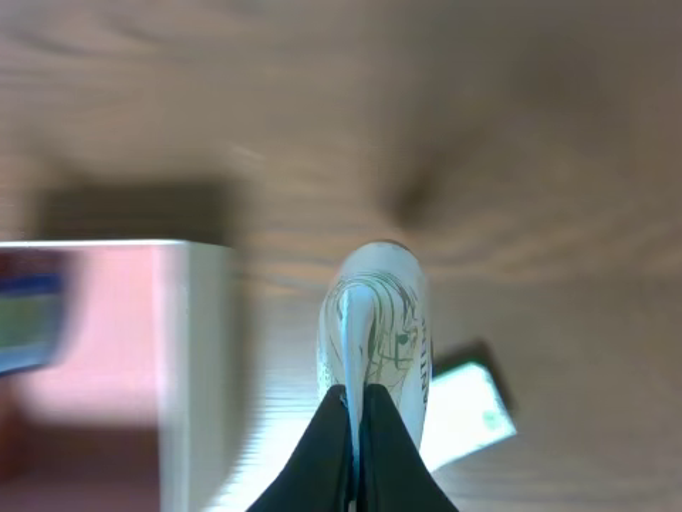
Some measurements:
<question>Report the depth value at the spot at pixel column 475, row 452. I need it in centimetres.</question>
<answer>34.7cm</answer>
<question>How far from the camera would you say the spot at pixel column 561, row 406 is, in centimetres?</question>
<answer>34.0cm</answer>
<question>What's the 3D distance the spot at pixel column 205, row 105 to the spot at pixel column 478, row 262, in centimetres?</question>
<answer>25.9cm</answer>
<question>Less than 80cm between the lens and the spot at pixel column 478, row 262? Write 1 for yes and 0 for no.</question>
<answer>1</answer>
